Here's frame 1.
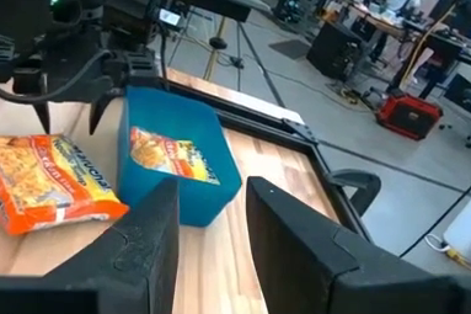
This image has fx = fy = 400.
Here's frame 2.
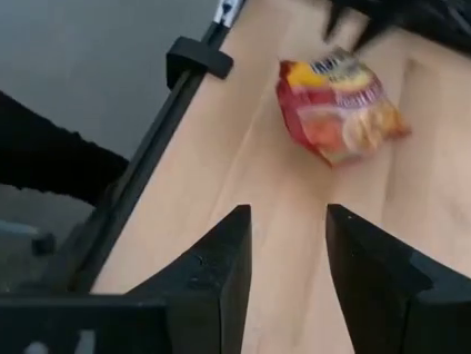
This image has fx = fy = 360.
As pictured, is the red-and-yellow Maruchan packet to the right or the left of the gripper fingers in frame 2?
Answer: right
